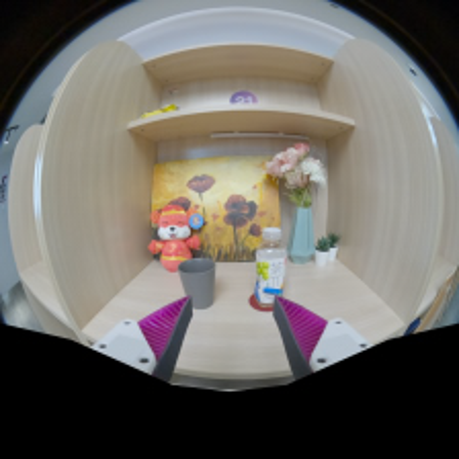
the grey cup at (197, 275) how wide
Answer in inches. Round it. 3 inches.
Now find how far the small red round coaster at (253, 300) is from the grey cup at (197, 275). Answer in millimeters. 160 millimeters.
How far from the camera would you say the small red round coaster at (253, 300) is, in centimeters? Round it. 42 centimeters.
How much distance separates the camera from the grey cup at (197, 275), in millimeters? 354 millimeters.
